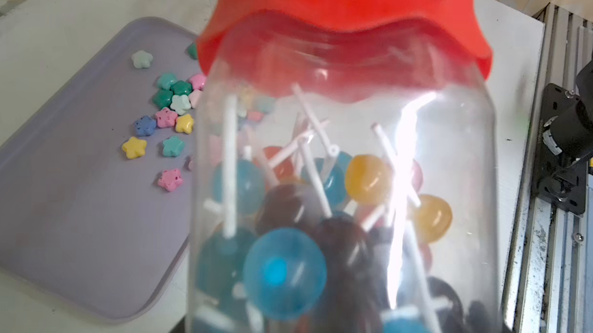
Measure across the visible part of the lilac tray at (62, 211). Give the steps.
Physical size ≈ 31.8 cm
Edge pixels: (36, 285), (167, 22)
Size in pixels = √((167 - 36)² + (285 - 22)²) = 294 px
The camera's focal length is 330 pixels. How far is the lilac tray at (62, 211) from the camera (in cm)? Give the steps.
Distance = focal length × physical size / size in pixels = 330 × 31.8 / 294 = 35.7 cm
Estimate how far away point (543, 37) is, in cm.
59.2
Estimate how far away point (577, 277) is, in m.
0.388
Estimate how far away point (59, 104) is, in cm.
37.6
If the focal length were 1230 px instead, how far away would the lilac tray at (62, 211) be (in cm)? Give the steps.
Distance = focal length × physical size / size in pixels = 1230 × 31.8 / 294 = 133.0 cm
